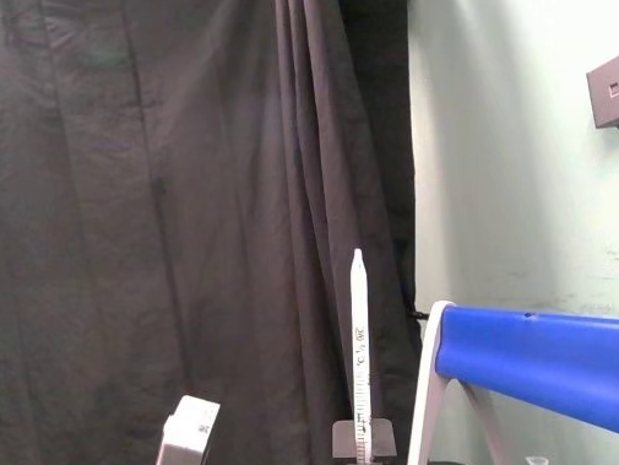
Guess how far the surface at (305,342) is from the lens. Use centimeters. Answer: about 101.0 centimeters
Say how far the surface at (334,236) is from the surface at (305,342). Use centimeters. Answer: about 24.8 centimeters
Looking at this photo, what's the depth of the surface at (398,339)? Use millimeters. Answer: about 904 millimeters
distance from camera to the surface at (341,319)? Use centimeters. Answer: about 90.2 centimeters
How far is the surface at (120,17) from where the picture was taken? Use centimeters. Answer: about 123.6 centimeters
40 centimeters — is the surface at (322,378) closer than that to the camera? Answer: no
